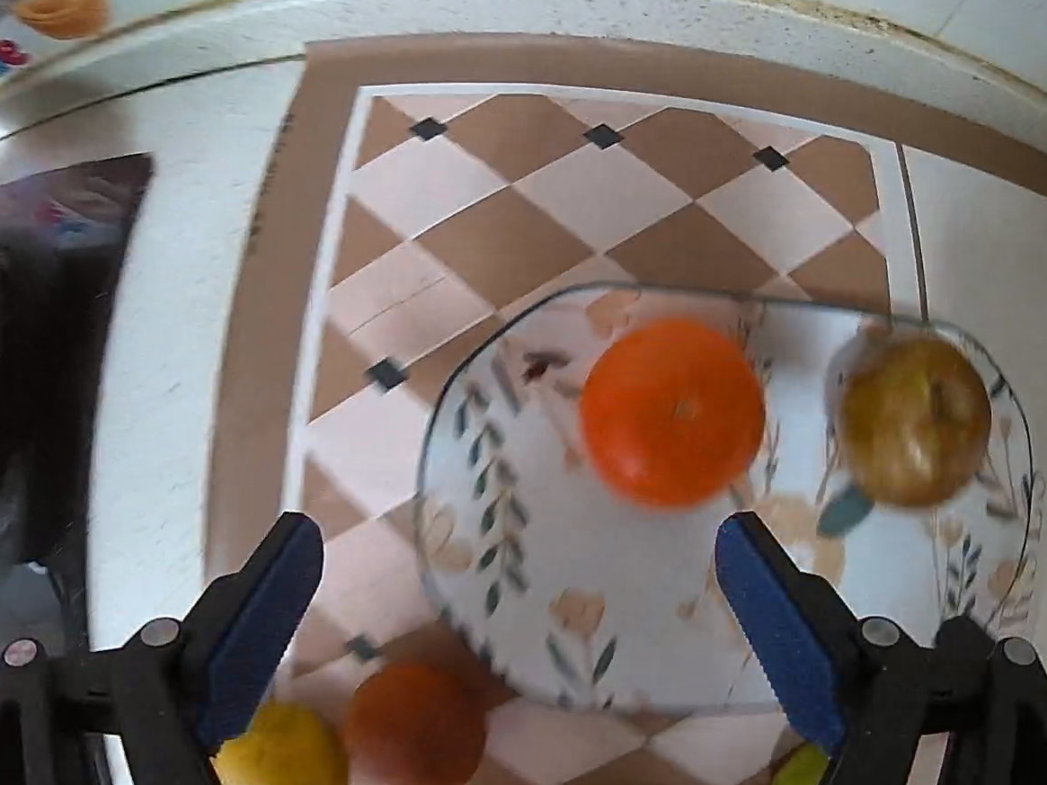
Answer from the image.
### If this image loads line by line from the bottom up, which of the green apple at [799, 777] or the bright orange at [674, 416] appears on screen first?
The green apple.

### After a horizontal flip of this frame, like a selfie preview, where would the green apple appear: right or left?
Left.

